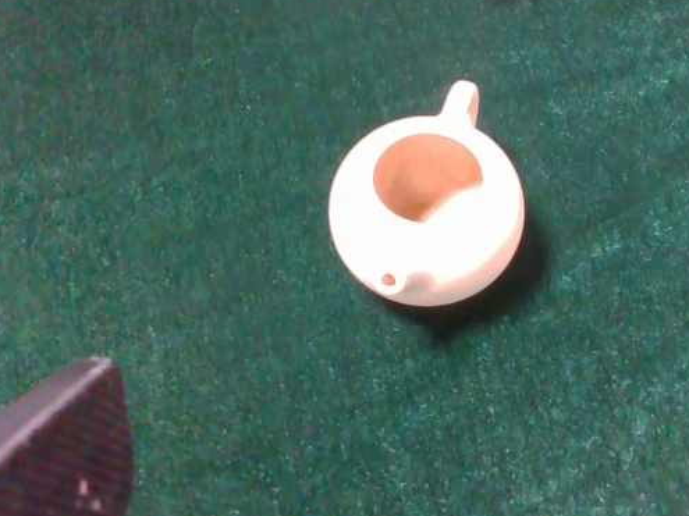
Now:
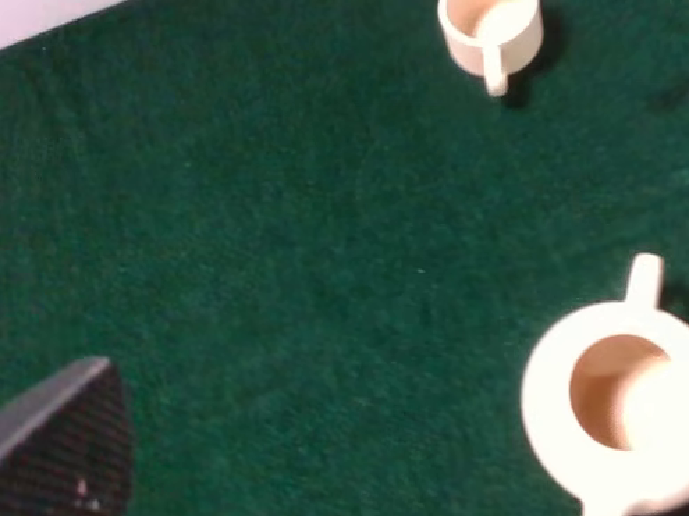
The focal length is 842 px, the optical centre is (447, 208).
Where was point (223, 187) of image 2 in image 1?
[54, 15]
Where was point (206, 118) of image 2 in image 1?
out of view
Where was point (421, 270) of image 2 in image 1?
[248, 107]
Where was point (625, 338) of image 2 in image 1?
[435, 142]
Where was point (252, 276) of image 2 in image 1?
[69, 94]
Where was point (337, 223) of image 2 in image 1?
[169, 58]
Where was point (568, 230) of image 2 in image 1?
[398, 88]
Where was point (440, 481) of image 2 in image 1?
[234, 289]
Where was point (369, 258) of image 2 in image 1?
[197, 91]
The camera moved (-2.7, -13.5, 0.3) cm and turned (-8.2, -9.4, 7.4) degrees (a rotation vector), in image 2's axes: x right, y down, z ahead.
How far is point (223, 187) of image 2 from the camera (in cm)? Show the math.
In image 1: (54, 15)
Lens distortion: small
With the camera's turn undone = (54, 15) rotated by (8.2, 9.4, -7.4) degrees = (172, -57)
Parallax in y = -57 - 187 = -244 px
Pixels from centre = -57 - 208 = -265 px
Depth = (focal length · move down - pixels from centre · move ahead) / parallax = (842 · (-13.5) - (-265) · 0.3) / (-244) = (-11367 - (-79.5)) / (-244) = -11287.5 / (-244) = 46.3 cm
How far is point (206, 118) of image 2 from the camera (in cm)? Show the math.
In image 1: out of view, so can't triangulate
Depth by eye ≈ 48.5 cm
